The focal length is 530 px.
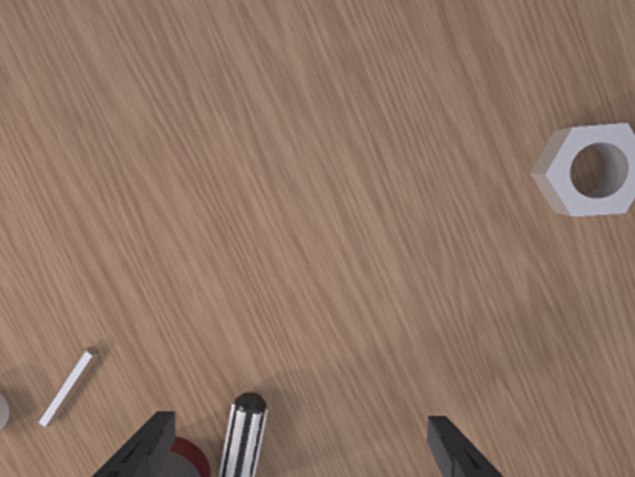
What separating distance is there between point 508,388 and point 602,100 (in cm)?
14.6

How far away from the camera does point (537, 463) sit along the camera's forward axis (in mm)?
275

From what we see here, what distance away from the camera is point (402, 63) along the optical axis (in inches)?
9.89

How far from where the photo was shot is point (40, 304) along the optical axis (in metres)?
0.280

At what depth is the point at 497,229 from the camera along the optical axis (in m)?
0.259

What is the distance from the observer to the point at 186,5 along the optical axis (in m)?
0.253

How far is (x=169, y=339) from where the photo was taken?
27.8cm

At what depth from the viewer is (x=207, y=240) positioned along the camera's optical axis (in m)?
0.269

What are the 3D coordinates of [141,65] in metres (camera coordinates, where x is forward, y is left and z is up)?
(0.258, 0.087, 0.085)

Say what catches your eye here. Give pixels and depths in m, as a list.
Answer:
- screwdriver (240, 456): 0.266 m
- nut (615, 180): 0.241 m

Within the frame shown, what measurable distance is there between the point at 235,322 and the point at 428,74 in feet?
0.512

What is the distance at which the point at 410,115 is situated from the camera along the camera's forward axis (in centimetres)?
25.4

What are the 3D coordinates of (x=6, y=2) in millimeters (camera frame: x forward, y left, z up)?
(258, 154, 117)
